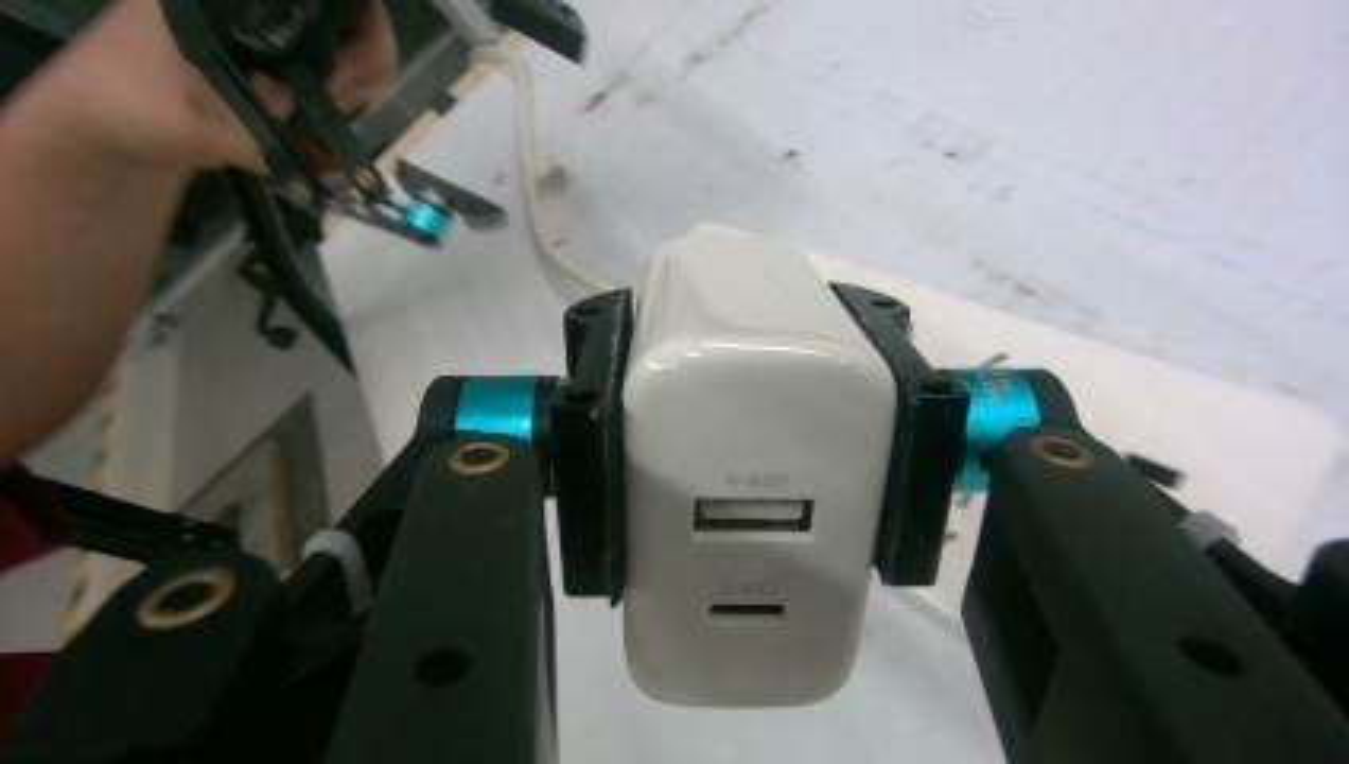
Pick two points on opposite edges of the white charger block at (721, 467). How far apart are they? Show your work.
Physical span ≈ 3.1 cm
Edges: (628, 467), (886, 467)
Span in pixels = 886 - 628 = 258 px
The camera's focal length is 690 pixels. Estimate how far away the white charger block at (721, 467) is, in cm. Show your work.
Depth = focal length × physical span / span in pixels = 690 × 3.1 / 258 = 8.3 cm
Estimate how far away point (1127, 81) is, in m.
0.259
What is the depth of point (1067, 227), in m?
0.243
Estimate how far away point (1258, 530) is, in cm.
15.4
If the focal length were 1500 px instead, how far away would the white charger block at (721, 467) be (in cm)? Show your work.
Depth = focal length × physical span / span in pixels = 1500 × 3.1 / 258 = 18.0 cm
